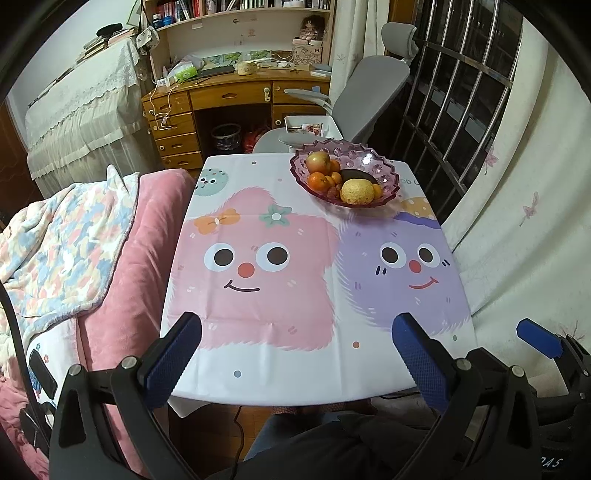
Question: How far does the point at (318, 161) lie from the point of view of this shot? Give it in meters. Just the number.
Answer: 0.509

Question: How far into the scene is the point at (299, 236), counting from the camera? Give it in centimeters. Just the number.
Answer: 48.7

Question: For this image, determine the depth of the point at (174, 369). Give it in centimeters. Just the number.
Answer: 8.1

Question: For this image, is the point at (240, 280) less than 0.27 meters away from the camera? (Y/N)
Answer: N

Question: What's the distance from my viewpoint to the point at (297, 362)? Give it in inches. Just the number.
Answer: 13.8

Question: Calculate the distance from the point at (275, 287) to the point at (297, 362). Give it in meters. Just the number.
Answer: 0.145

